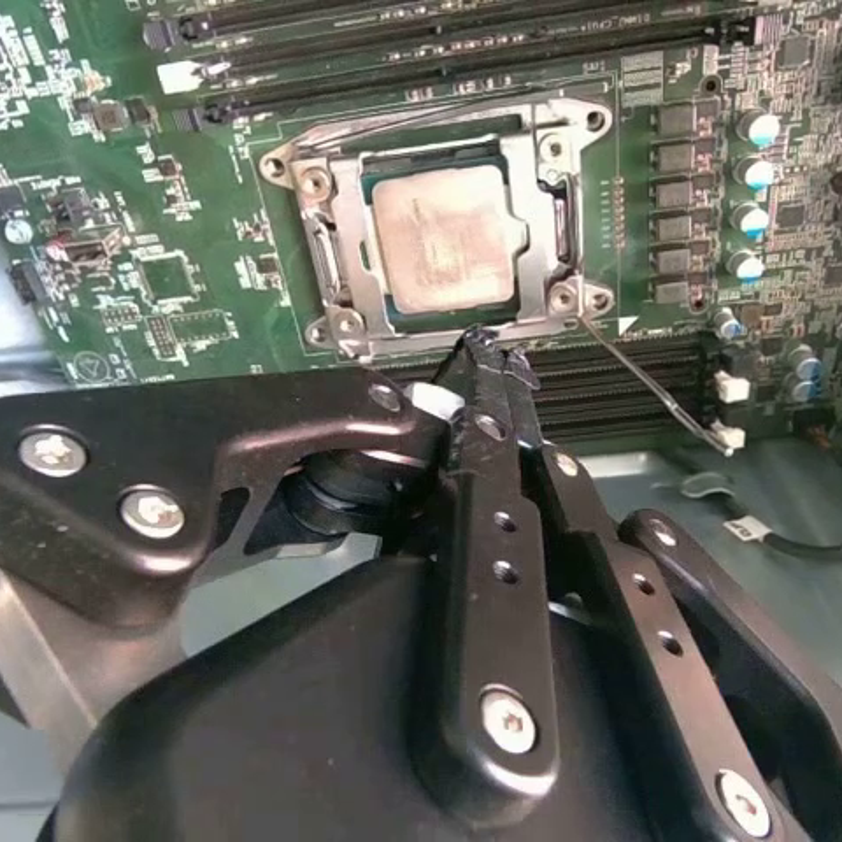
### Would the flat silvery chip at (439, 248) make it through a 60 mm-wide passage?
Yep

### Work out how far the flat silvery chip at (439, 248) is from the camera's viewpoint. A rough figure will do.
21 cm

